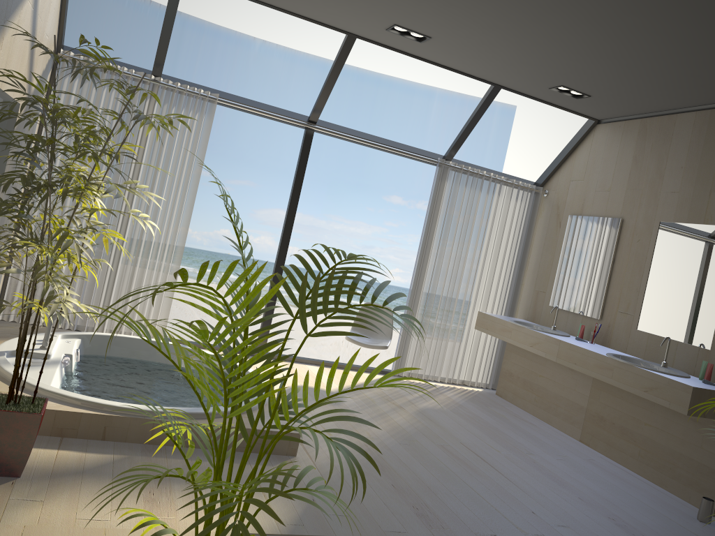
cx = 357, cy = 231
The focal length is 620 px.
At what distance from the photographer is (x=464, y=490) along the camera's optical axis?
3327mm

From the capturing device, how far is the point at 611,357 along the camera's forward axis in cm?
429

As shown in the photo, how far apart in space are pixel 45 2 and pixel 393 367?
13.1 feet

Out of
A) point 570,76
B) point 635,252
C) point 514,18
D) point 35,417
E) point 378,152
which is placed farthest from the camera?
point 378,152

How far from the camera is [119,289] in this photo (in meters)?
4.86

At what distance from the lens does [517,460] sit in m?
4.09

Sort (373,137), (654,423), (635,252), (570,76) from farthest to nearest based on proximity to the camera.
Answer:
(373,137)
(635,252)
(570,76)
(654,423)

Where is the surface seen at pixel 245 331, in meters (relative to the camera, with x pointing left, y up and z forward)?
(0.31, -0.27, 1.68)

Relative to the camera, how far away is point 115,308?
15.9ft

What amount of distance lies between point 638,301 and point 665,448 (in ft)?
3.74

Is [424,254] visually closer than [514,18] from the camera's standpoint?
No

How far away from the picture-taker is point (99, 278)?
15.9ft

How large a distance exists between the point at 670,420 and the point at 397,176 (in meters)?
12.3

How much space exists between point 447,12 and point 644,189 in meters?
2.32

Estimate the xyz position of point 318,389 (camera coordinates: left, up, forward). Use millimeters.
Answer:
(104, -428, 1663)

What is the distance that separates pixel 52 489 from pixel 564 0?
344 cm

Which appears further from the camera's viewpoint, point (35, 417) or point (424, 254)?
point (424, 254)

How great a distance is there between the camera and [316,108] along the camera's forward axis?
5.33 metres

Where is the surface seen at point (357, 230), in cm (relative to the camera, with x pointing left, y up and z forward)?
(-1, 1, 1609)

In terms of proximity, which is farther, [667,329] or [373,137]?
[373,137]

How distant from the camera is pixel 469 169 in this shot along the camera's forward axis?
5.87m

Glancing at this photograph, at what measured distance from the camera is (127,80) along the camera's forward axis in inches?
189

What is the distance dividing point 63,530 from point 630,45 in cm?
390
